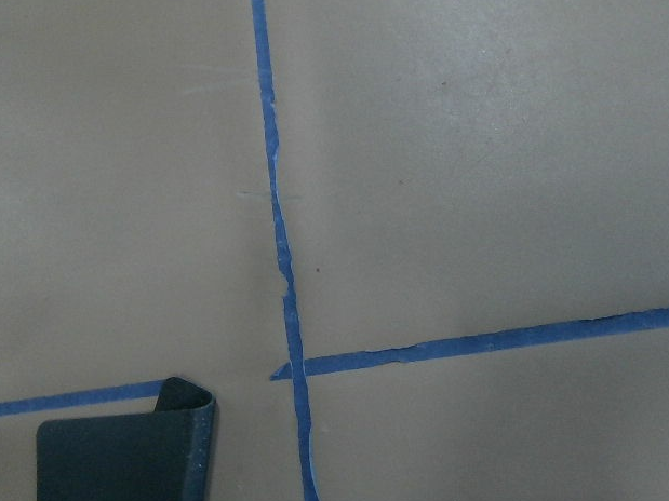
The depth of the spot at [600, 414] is 0.253 metres.
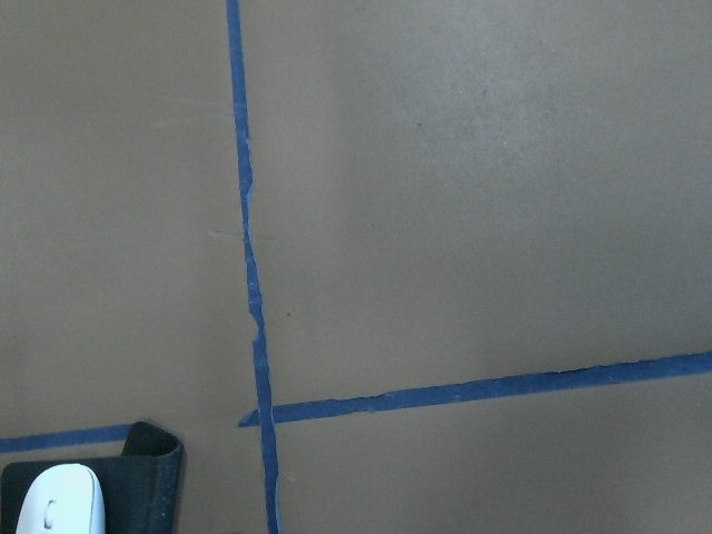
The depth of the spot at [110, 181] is 0.368 metres.
